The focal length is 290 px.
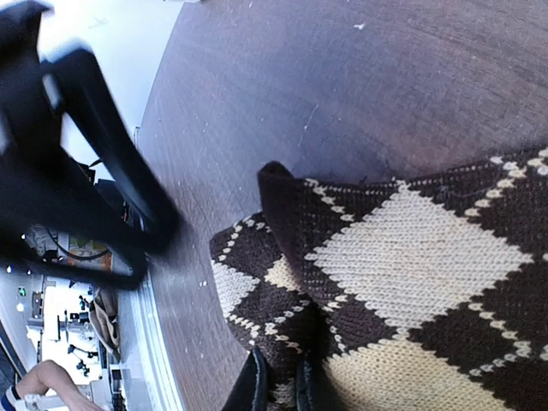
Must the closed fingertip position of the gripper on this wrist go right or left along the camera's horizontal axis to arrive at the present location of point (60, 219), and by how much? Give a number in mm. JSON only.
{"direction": "left", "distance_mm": 61}

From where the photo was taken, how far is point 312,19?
11.3cm

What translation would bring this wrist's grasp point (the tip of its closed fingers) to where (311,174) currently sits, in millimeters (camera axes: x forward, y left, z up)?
(14, -10, 65)

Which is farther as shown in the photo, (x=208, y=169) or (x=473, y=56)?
(x=208, y=169)

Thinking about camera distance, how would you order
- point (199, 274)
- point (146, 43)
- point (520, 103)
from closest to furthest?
1. point (520, 103)
2. point (199, 274)
3. point (146, 43)

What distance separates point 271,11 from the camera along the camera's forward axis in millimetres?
145

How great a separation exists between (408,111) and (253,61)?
110 mm

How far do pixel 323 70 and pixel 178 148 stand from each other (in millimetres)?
185

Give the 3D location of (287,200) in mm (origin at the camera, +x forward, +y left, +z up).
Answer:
(83, -3, 1)

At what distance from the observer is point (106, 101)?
81mm

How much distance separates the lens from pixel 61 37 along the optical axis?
38.8cm

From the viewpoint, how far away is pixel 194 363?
181 mm

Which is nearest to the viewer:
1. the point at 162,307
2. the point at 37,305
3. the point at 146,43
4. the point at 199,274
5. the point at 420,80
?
the point at 420,80

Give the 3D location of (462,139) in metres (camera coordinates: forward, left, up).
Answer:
(0.060, -0.046, 0.016)

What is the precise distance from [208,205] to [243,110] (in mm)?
63

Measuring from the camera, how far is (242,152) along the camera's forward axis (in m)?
0.151

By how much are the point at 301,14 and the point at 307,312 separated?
130 mm

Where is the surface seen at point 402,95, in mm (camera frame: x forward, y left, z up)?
(76, -36, 32)

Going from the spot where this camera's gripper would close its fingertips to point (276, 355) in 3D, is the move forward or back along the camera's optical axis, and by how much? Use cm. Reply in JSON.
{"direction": "back", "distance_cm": 1.7}

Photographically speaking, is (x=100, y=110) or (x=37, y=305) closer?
(x=100, y=110)

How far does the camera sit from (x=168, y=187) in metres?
0.269

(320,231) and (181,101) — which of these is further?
(181,101)

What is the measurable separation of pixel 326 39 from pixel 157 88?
16.45 inches

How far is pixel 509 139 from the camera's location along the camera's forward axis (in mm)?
51

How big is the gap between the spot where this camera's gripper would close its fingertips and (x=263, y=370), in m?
0.023

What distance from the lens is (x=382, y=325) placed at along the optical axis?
64mm

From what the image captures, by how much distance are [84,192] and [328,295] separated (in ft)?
0.373
